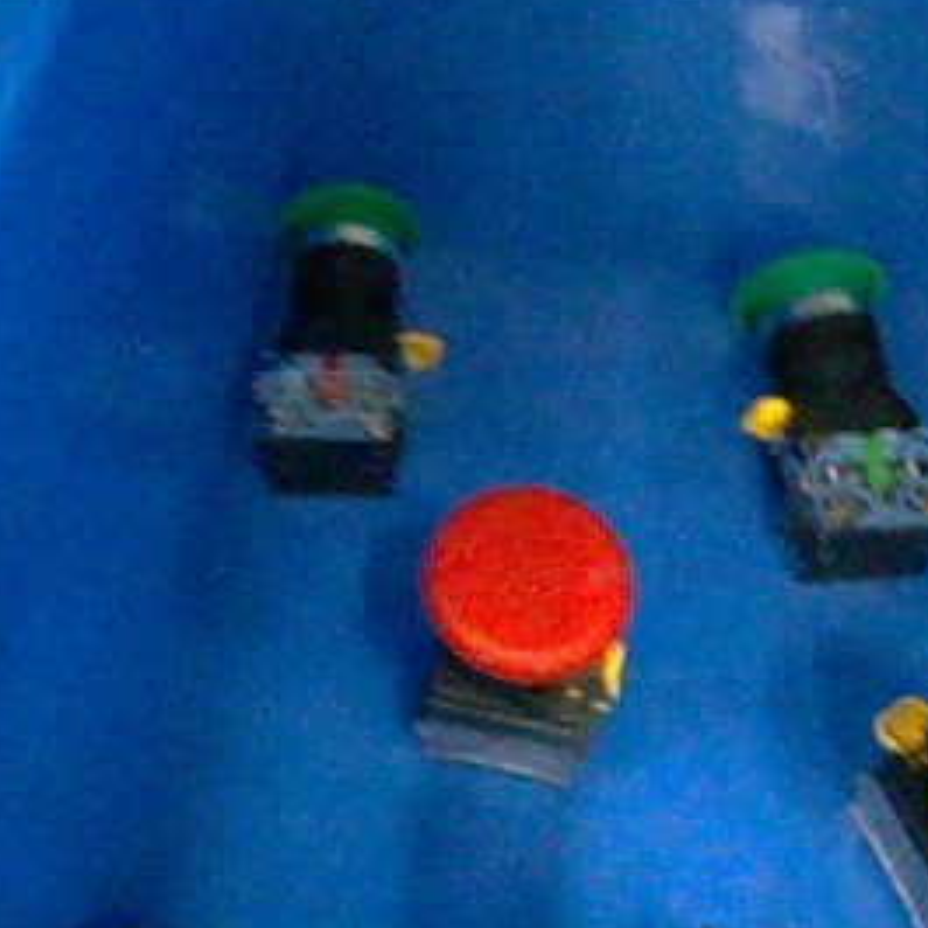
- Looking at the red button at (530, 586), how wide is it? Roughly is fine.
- 4 cm
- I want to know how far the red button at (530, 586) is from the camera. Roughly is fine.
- 28 cm
